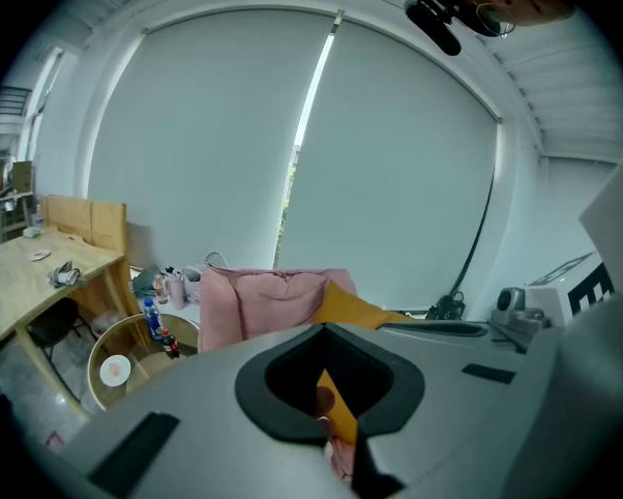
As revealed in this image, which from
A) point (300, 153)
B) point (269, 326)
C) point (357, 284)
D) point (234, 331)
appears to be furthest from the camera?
point (357, 284)

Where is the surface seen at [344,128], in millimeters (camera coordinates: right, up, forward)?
(168, 652, 707)

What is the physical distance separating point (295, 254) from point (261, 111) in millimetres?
815

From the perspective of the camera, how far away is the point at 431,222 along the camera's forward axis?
962mm

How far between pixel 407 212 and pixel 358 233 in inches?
14.79

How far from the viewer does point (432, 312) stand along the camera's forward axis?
3.885 feet

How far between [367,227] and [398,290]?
24.73 inches

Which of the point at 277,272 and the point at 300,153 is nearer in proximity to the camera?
the point at 277,272

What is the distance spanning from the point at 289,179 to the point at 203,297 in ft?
2.23

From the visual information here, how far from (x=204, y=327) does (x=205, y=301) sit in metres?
0.08

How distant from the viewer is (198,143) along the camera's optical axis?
65.3 centimetres

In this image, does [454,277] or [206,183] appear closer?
[206,183]

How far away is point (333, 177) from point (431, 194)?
0.72m

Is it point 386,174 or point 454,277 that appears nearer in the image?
point 386,174

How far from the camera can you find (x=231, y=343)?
41.0 centimetres

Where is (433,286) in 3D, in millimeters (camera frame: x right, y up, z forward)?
(1115, -342, 1187)

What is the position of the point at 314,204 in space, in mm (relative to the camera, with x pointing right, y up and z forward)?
(13, 243, 821)

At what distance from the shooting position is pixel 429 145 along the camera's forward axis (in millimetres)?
774

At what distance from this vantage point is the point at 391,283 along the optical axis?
3.571 ft

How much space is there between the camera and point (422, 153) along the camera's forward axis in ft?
2.59

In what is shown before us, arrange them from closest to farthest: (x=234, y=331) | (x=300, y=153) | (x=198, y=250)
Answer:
(x=234, y=331)
(x=300, y=153)
(x=198, y=250)

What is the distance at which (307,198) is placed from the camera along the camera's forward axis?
2.647ft

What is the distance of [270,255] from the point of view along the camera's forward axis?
93.3 cm
